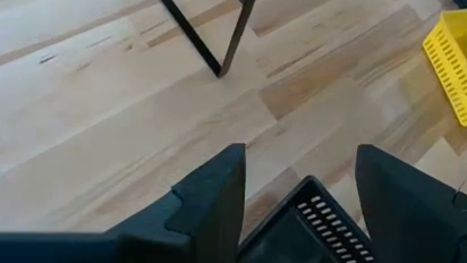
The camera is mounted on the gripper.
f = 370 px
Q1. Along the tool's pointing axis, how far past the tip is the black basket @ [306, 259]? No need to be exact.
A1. 17 cm

